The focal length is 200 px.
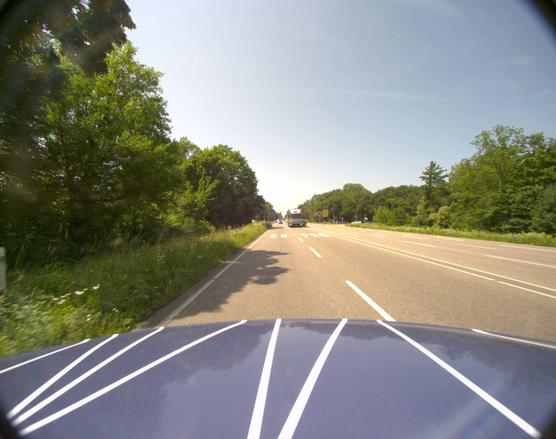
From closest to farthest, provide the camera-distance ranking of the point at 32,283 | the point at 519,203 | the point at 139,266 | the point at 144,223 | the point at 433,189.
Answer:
the point at 32,283
the point at 139,266
the point at 144,223
the point at 519,203
the point at 433,189

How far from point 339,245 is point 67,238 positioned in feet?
49.3

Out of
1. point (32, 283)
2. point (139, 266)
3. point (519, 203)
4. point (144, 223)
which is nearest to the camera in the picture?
point (32, 283)

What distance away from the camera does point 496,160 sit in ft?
88.1

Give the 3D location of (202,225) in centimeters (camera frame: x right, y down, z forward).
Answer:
(-1013, 51, 2571)

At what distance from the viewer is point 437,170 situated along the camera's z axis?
62.5 metres

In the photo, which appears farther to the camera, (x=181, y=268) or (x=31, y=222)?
(x=31, y=222)

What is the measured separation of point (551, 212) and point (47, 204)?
44.2 m

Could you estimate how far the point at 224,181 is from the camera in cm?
3019

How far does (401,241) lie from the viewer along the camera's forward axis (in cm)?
1583

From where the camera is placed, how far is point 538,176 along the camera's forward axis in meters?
24.5

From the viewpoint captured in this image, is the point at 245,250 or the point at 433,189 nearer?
the point at 245,250

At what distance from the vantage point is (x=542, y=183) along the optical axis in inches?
1029

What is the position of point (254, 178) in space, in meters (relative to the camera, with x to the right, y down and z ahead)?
(-5.08, -8.97, 40.28)

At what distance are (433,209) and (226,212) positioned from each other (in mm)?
64551

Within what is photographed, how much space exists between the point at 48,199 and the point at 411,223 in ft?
259

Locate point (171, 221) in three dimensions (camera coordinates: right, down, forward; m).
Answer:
(-11.47, -0.05, 20.90)

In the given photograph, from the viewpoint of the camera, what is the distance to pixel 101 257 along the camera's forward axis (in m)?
11.1

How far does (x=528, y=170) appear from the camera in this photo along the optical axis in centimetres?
2457

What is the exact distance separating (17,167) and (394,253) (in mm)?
16033

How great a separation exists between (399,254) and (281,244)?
6.94 m

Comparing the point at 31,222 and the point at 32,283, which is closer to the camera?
the point at 32,283

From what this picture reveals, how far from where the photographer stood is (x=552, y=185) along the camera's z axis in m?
24.7
